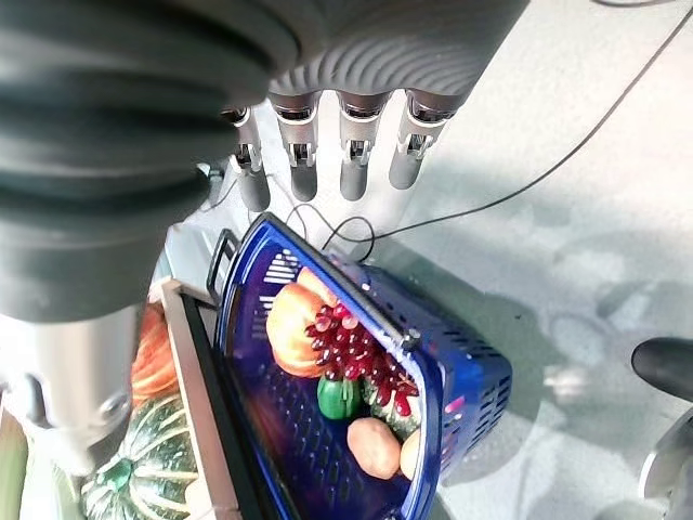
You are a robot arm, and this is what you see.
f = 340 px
the spot at pixel (499, 91) camera distance: 66 cm.
the spot at pixel (591, 359) vs the spot at pixel (83, 121) depth delta: 48 cm.
farther object (the spot at pixel (513, 226) | the spot at pixel (414, 389)): The spot at pixel (513, 226).
the spot at pixel (306, 140) camera range: 14 cm.
